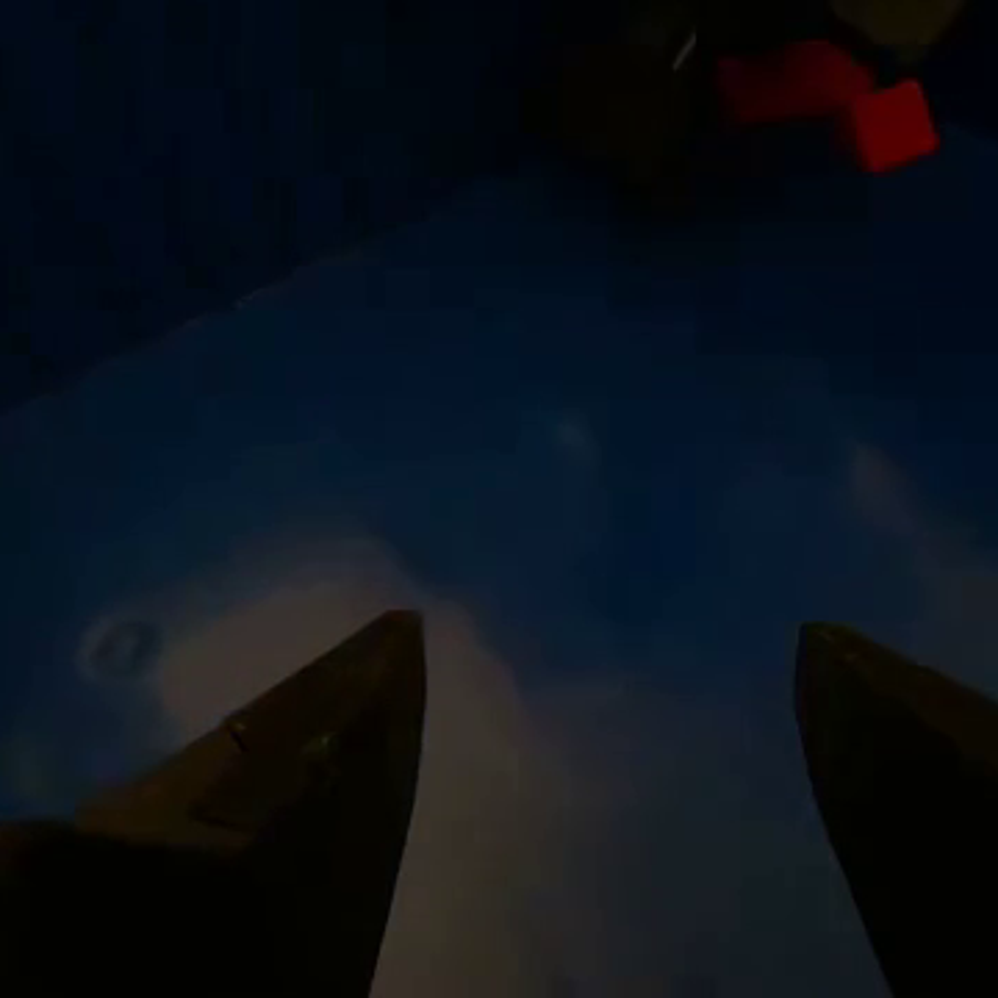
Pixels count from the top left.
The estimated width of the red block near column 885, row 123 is 3.5 cm.
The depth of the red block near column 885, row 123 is 35.2 cm.
